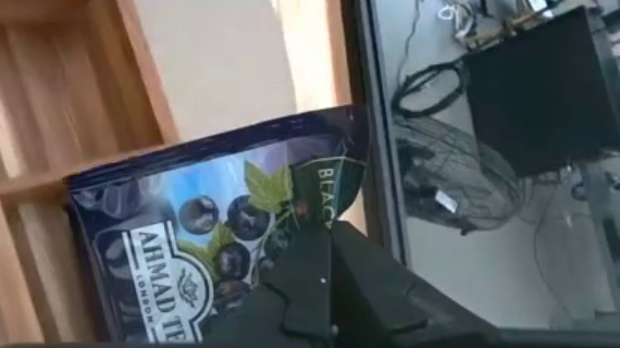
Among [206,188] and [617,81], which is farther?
[617,81]

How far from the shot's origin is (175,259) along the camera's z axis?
4.57 inches

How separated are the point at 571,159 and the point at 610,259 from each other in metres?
0.753

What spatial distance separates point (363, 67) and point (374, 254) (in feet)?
0.954

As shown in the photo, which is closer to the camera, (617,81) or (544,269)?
(617,81)

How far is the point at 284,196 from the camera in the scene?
11.3cm

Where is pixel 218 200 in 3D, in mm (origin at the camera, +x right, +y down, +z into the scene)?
(-22, 6, 115)

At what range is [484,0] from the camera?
268.2 centimetres

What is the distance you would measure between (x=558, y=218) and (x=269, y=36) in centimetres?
262.7

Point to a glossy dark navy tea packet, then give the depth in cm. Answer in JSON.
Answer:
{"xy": [217, 239], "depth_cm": 11.5}

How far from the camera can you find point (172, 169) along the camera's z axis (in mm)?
115

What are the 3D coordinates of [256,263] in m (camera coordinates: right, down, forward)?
(-0.013, 0.021, 0.114)

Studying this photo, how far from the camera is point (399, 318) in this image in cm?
6.5

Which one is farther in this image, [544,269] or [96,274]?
[544,269]

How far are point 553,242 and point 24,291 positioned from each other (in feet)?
8.766

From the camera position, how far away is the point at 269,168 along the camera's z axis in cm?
11.3

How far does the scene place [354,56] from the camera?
370 mm

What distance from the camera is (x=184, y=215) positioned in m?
0.115
